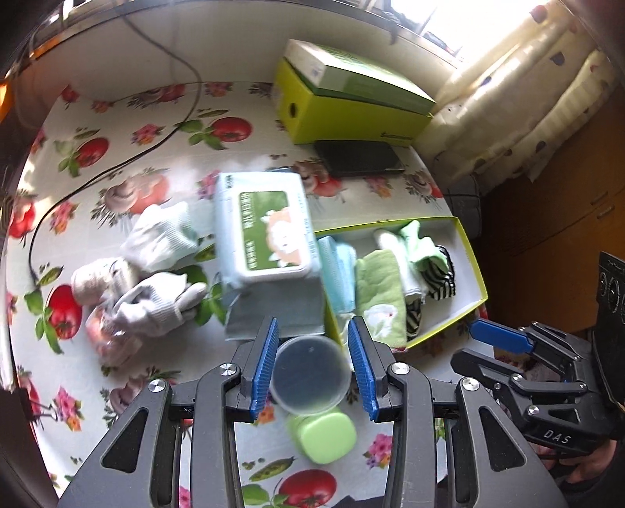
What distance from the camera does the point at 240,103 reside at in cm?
35.1

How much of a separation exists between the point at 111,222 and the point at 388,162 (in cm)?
43.7

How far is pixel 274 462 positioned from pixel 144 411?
0.214 meters

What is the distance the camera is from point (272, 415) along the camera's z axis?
210 mm

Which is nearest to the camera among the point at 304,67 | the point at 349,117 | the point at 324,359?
the point at 324,359

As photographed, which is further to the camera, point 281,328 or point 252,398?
point 281,328

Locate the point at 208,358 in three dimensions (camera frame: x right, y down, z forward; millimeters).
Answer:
(-103, 96, 212)

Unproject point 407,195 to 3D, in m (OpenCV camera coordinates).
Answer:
(0.168, -0.117, 0.383)

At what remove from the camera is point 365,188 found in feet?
1.167

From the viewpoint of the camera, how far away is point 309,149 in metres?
0.352

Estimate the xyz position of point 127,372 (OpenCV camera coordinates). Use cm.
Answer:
(-19.1, 11.5, 17.5)

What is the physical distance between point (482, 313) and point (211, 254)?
1.439 feet

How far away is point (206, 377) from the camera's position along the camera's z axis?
0.237 ft

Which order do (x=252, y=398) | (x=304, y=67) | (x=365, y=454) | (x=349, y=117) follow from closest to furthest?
(x=252, y=398) → (x=365, y=454) → (x=304, y=67) → (x=349, y=117)

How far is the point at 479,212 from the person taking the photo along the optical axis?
70.2cm

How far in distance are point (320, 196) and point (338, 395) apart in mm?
247

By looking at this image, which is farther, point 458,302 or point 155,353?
point 458,302

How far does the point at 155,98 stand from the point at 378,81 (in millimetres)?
394

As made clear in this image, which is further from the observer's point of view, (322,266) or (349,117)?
(349,117)

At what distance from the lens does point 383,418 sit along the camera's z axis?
0.216ft

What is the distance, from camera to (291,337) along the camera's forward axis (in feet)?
0.715

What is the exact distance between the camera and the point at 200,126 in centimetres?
30.8

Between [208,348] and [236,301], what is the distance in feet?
0.234
